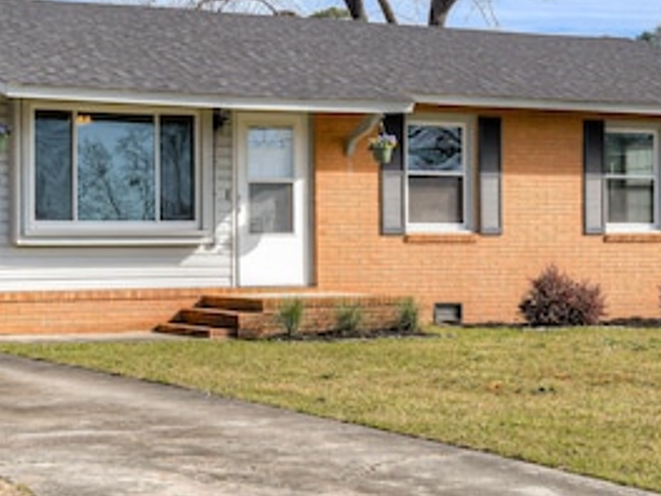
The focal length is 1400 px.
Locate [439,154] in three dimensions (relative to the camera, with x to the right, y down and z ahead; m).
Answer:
(1.48, -1.29, 19.44)

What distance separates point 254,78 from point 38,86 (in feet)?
10.9

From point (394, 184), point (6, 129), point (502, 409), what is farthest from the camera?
point (394, 184)

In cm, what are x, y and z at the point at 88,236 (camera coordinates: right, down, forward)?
(-284, -13, 1632)

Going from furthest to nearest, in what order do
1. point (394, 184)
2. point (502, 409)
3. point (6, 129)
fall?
1. point (394, 184)
2. point (6, 129)
3. point (502, 409)

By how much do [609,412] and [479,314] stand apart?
9307mm

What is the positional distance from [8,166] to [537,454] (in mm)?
9238

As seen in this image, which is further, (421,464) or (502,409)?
(502,409)

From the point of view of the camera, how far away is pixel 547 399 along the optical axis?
35.7ft

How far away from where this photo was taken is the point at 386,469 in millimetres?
7706

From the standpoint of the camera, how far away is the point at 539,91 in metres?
19.8

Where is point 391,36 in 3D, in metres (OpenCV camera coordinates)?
(0.97, -3.38, 22.53)

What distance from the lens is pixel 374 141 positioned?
1814cm

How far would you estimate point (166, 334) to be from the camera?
16.5 m

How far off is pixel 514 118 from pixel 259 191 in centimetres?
407

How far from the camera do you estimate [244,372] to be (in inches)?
486

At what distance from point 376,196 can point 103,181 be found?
3.90 m

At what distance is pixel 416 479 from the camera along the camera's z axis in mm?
7441

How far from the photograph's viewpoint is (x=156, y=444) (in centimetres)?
829

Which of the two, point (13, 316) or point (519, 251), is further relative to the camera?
point (519, 251)

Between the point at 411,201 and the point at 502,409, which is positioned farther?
the point at 411,201

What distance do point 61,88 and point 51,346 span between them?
295cm

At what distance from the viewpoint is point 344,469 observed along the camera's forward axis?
7.68 meters
